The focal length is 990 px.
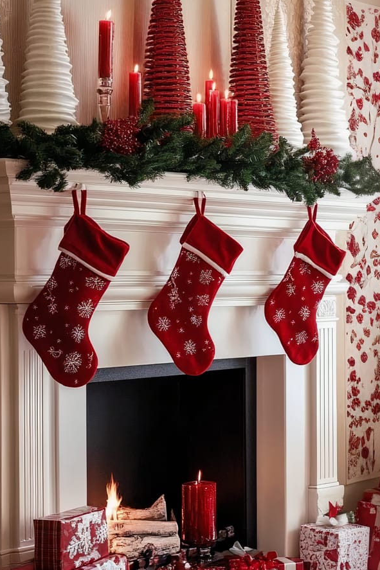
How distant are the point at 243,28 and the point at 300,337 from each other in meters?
1.25

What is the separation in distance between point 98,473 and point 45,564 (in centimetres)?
80

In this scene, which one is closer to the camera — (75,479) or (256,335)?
(75,479)

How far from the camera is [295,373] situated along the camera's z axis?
422 centimetres

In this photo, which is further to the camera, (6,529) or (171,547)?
(171,547)

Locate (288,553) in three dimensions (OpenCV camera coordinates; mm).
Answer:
(413, 1129, 4125)

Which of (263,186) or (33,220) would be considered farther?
(263,186)

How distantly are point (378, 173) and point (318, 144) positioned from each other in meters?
0.45

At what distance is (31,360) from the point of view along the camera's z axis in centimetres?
313

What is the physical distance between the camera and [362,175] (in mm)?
4221

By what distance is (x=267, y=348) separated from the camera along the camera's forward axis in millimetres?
4097

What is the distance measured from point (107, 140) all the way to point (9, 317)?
625 mm

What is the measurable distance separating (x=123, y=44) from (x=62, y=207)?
839 mm

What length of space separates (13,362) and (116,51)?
49.3 inches

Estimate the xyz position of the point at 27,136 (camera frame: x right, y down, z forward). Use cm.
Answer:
(-49, -44, 300)

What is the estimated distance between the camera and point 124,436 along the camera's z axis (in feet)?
13.0

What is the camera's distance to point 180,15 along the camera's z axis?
12.0 feet

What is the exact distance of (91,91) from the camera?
3546 mm

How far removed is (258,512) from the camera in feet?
13.9

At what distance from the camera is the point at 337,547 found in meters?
4.05

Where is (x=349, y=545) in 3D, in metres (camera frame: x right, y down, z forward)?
(0.67, 1.09, 4.11)
